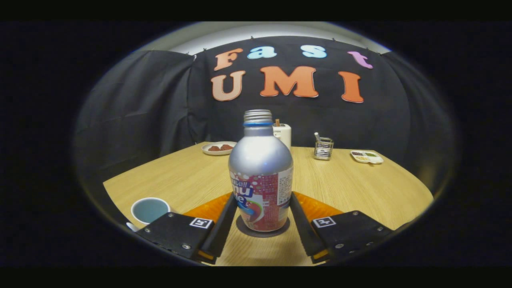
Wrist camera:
1. Roughly how far is the dark round coaster located at (265, 234) from the small divided dish located at (367, 157) in the actual scene?
A: 22 inches
B: 12 inches
A
2. How far away from the viewer does the silver bottle sit?
A: 9 inches
B: 4 inches
B
3. What's the distance from my viewpoint to the dark round coaster?
A: 3 inches
B: 6 inches
C: 4 inches
D: 2 inches
B
4. How far off is the small divided dish from whoever took this picture?
A: 64 inches
B: 41 inches
C: 17 inches
D: 27 inches
C
